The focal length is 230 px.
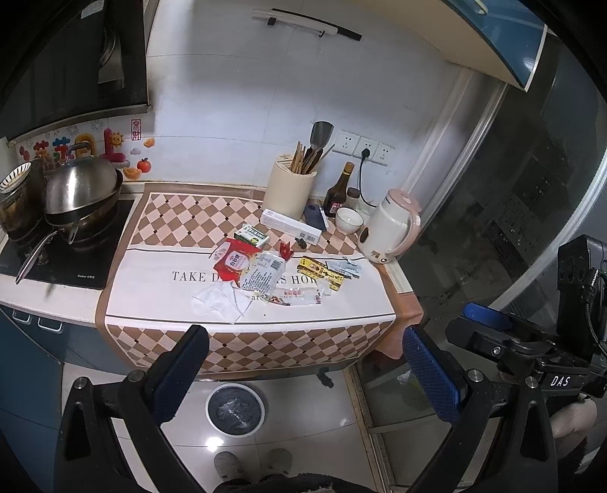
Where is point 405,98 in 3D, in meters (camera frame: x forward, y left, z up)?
(0.691, -0.388, 0.616)

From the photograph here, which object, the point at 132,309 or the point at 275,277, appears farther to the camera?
the point at 275,277

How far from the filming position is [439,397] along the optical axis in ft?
0.240

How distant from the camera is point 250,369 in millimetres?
723

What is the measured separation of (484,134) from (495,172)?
5.86 inches

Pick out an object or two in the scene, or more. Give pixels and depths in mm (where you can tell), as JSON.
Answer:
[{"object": "clear wrapper", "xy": [300, 295]}, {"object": "round bin", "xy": [235, 410], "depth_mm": 930}, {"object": "clear printed bag", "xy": [264, 274]}, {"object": "yellow box", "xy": [320, 273], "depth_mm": 739}, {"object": "checkered cloth", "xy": [182, 220], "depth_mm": 719}, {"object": "red packet", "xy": [231, 259], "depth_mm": 670}]

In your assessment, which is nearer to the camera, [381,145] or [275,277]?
[275,277]

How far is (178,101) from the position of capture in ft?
1.843

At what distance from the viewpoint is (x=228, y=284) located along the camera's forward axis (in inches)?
24.13

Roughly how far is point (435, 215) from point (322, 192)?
0.494 metres

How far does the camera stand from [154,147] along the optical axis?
2.156ft

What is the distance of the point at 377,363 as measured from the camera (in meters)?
1.241

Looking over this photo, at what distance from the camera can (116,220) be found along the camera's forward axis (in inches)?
23.90

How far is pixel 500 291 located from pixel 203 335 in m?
0.876

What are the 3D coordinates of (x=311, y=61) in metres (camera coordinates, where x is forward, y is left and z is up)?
(0.558, -0.020, 0.633)

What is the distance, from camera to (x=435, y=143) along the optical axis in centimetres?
73.3

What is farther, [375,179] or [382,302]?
[375,179]

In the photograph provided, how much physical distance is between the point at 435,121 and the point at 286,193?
693mm
